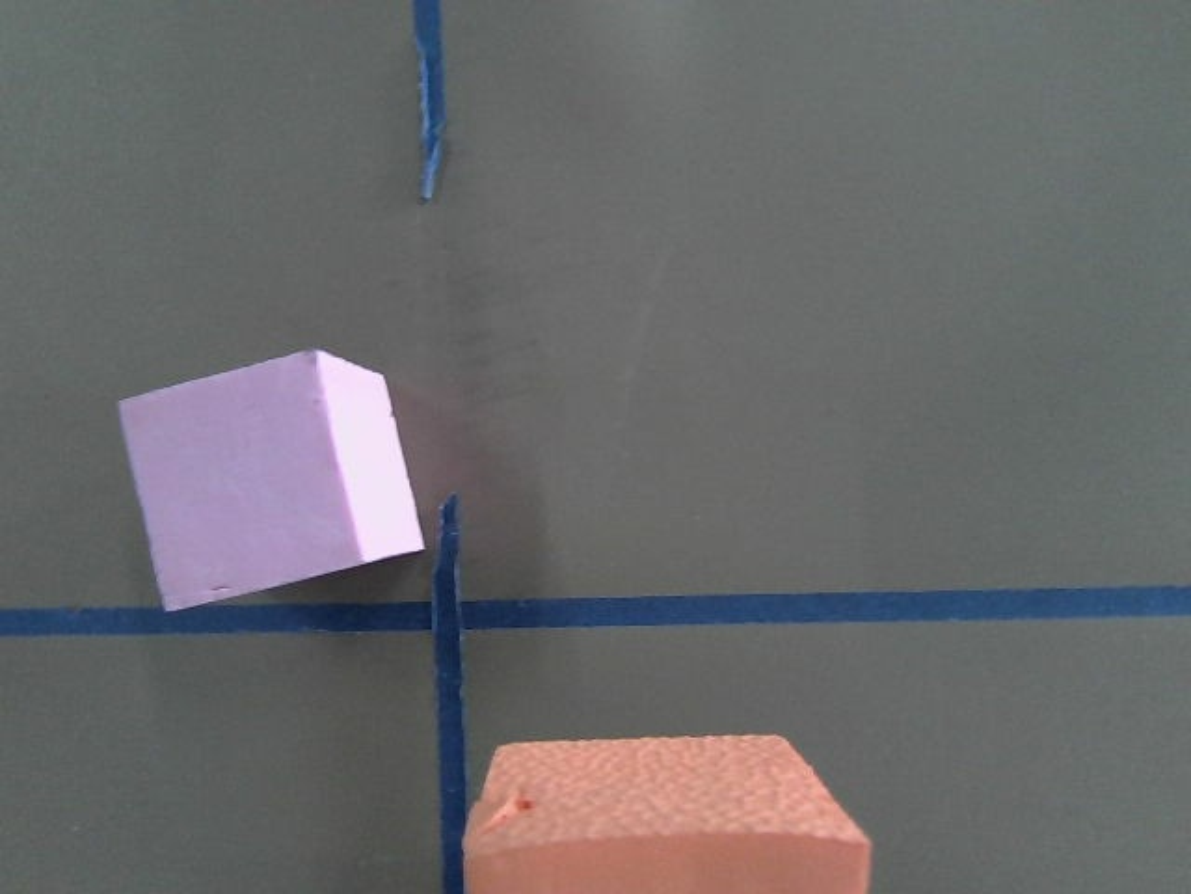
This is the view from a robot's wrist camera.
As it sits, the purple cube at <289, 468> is 6.0cm tall.
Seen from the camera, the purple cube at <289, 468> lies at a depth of 24.3cm.
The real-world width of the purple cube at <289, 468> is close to 7.9cm.
